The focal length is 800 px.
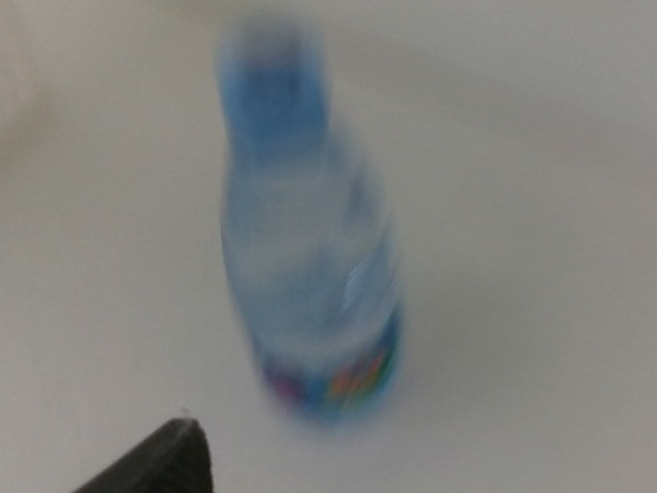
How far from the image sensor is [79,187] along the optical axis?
51.2cm

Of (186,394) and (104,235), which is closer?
(186,394)

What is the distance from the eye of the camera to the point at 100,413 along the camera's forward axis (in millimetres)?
405

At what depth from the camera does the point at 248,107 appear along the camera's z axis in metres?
0.255

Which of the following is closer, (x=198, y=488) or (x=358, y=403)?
(x=198, y=488)

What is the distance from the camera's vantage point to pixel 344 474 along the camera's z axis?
1.244 ft

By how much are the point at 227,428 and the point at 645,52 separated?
28.0 centimetres

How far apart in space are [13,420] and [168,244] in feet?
0.406

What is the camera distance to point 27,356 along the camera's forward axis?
431 millimetres

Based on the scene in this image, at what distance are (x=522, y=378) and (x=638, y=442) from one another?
0.063 m

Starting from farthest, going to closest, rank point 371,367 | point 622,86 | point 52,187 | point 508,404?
point 52,187 → point 622,86 → point 508,404 → point 371,367

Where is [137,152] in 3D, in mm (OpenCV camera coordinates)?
(-120, -60, 529)

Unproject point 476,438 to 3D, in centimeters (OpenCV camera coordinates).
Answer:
(7.1, 9.3, 38.2)

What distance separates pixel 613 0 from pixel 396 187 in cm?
17.5

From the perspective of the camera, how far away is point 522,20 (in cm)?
42.9

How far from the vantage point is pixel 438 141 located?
516 millimetres

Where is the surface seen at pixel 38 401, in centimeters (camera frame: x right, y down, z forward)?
(-14.1, 7.6, 41.3)

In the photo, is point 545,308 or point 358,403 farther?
point 545,308

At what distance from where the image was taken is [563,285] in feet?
1.450

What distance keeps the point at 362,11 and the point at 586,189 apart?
173mm

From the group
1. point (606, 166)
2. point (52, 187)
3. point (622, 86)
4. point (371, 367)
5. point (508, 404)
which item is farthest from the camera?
point (52, 187)

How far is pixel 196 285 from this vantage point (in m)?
0.451

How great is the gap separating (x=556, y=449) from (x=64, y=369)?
0.814ft
